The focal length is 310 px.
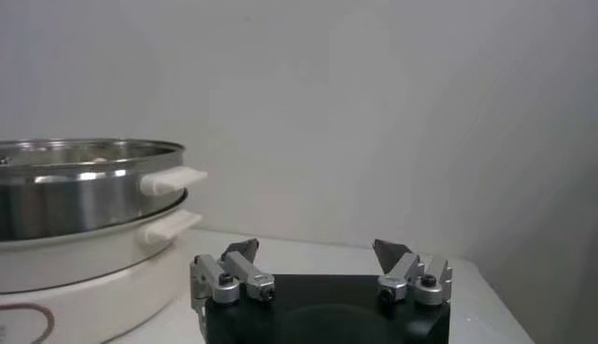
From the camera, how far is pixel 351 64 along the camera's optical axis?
1.933ft

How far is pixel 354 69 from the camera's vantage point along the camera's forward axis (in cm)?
59.0

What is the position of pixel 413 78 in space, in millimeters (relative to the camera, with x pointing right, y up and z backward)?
(208, 178, -570)

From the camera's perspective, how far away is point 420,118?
581mm

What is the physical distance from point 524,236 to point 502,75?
0.305m

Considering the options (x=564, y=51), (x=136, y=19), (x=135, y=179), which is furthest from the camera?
(x=136, y=19)

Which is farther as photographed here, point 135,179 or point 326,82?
point 326,82

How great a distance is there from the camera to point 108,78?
70.6cm

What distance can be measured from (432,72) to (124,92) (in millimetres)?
667

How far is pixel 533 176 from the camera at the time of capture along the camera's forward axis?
557 mm

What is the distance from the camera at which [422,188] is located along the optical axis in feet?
1.979

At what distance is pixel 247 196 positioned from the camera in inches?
26.92

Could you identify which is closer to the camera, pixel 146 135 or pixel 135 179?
pixel 135 179

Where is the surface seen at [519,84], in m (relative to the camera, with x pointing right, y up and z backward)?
(0.384, 0.157, -0.535)

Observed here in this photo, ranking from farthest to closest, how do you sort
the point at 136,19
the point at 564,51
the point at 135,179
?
the point at 136,19 > the point at 564,51 > the point at 135,179

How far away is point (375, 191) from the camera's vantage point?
62.4 centimetres

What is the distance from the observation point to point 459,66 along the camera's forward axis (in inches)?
21.69

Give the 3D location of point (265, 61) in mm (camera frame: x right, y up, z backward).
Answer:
(-75, 230, -626)

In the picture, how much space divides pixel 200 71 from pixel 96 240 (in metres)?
0.444

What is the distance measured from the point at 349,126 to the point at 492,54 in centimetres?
27.9

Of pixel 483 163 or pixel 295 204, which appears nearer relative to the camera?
pixel 483 163

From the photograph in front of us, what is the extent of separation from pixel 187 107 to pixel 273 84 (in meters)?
0.206

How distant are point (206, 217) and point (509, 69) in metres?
0.678
